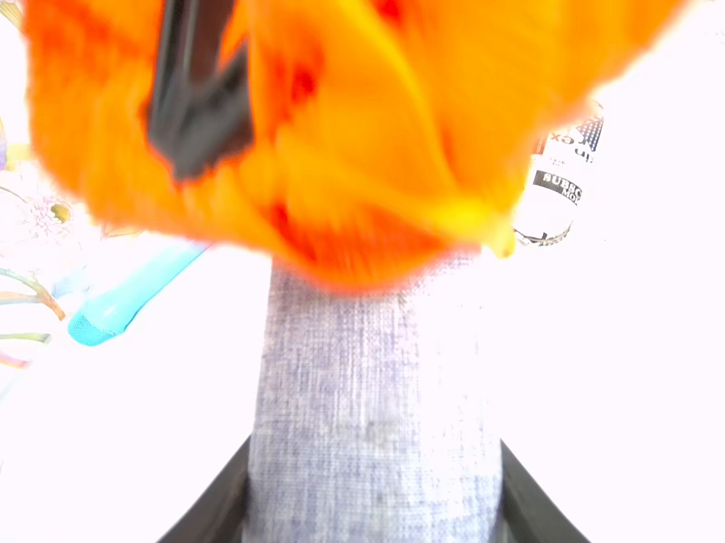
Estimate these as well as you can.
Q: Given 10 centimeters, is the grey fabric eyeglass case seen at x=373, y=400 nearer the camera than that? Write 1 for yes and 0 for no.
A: 1
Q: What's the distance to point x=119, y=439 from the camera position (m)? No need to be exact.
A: That's 0.32 meters.
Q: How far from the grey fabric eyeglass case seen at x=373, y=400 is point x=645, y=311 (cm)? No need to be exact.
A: My estimate is 27 centimeters.
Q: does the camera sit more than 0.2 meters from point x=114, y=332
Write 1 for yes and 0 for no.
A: 1
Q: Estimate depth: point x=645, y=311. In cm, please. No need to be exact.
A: It's about 23 centimeters away.
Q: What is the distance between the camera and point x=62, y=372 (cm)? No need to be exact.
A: Its depth is about 39 centimeters.
